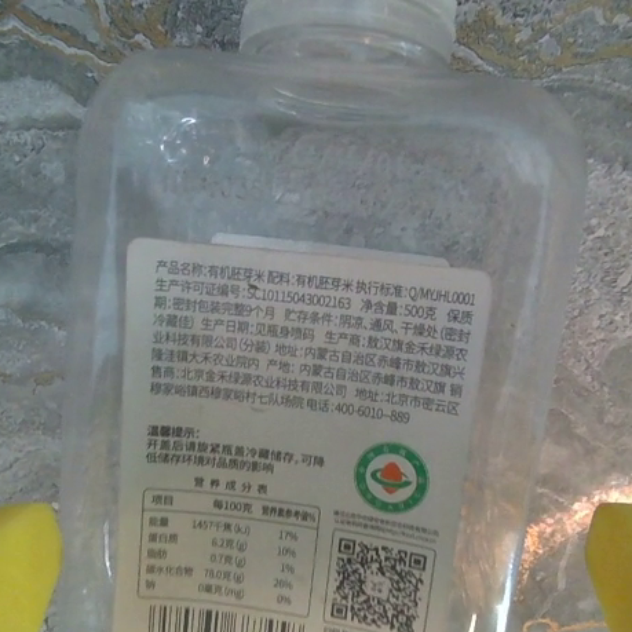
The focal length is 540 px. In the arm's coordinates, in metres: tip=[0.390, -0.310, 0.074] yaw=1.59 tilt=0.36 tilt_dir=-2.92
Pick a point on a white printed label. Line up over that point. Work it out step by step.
White printed label: at (344, 512)
Going straight down, the gripper lands at: (321, 533)
Offset right in the image ≈ 0.004 m
Offset up in the image ≈ 0.003 m
Image right, in the arm's axes = (cos(yaw), sin(yaw)) = (cos(1.59), sin(1.59)) = (-0.019, 1.000)
Image up, in the arm's axes = (-sin(yaw), cos(yaw)) = (-1.000, -0.019)
Move = offset right * image right + offset up * image up = 0.004 * (-0.019, 1.000) + 0.003 * (-1.000, -0.019) = (-0.003, 0.004) m
Target = tip + move = (0.390, -0.310) + (-0.003, 0.004) = (0.387, -0.306) m
Length of the move = sqrt((-0.003)^2 + 0.004^2) = 0.005 m
Lined up to begin with (within 0.02 m)? 0.005 < 0.02, so yes
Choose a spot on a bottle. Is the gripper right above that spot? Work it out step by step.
Bottle: at (329, 223)
Going straight down, the gripper lands at: (321, 533)
Offset right in the image ≈ -0.001 m
Offset up in the image ≈ 0.057 m
Image right, in the arm's axes = (cos(yaw), sin(yaw)) = (cos(1.59), sin(1.59)) = (-0.019, 1.000)
Image up, in the arm's axes = (-sin(yaw), cos(yaw)) = (-1.000, -0.019)
Move = offset right * image right + offset up * image up = -0.001 * (-0.019, 1.000) + 0.057 * (-1.000, -0.019) = (-0.057, -0.002) m
Target = tip + move = (0.390, -0.310) + (-0.057, -0.002) = (0.333, -0.312) m
Length of the move = sqrt((-0.057)^2 + (-0.002)^2) = 0.057 m
Lined up (within 0.02 m)? 0.057 >= 0.02, so no
